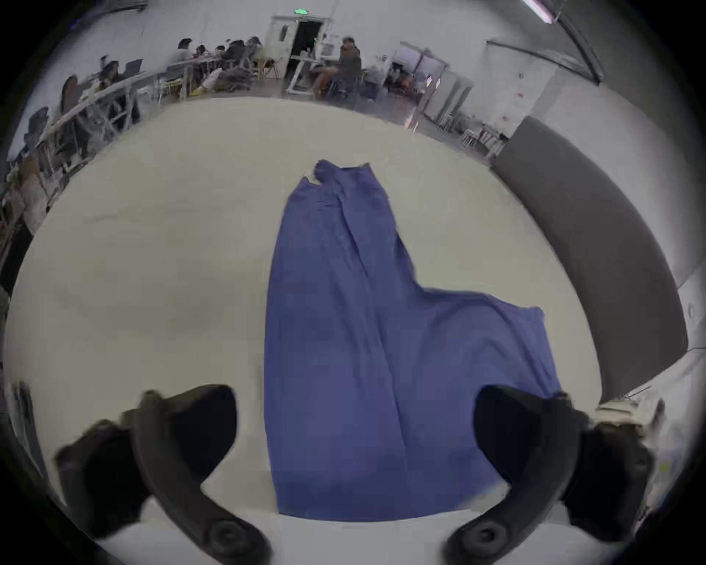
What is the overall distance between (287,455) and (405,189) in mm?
514

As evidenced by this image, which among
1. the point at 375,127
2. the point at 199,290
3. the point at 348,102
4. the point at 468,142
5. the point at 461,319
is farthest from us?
the point at 468,142

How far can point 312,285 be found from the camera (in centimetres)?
24.5

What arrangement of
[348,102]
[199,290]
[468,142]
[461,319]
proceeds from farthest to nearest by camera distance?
[468,142] > [348,102] > [461,319] > [199,290]

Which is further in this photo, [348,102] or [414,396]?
[348,102]

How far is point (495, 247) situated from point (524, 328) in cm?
22.7

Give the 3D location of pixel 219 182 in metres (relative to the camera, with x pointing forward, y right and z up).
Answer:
(0.295, -0.238, 0.178)

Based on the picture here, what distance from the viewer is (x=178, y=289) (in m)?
0.189

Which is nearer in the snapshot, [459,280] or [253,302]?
[253,302]

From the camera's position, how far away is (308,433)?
0.523 ft

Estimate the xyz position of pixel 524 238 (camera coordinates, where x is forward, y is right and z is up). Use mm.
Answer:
(572, 609, 157)

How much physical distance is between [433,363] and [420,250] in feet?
0.607

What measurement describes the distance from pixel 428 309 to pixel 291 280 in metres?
0.184

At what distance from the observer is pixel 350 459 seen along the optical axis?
0.499 ft

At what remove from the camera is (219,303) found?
19.9cm

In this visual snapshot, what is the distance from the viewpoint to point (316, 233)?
28.9cm

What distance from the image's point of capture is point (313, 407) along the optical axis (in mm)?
174

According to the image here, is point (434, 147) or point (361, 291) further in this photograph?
point (434, 147)

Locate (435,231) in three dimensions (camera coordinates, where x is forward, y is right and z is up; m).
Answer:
(0.384, 0.161, 0.101)

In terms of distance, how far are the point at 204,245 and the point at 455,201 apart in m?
0.577

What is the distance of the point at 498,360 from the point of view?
261 mm

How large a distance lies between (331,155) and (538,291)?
0.641 m

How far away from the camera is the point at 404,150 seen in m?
0.626
